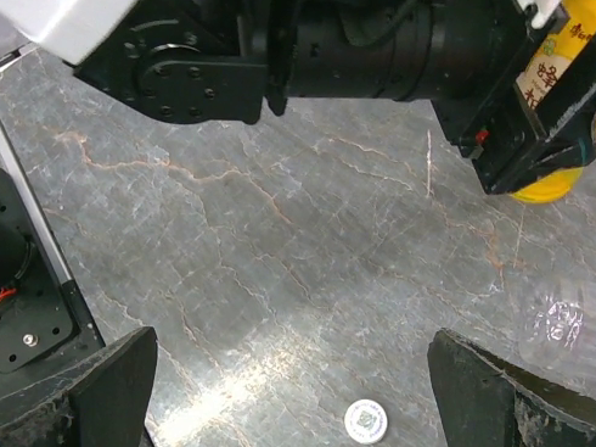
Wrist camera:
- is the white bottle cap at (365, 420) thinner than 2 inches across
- yes
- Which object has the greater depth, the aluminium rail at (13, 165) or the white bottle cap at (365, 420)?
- the aluminium rail
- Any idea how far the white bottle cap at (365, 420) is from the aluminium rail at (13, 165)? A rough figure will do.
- 41 centimetres
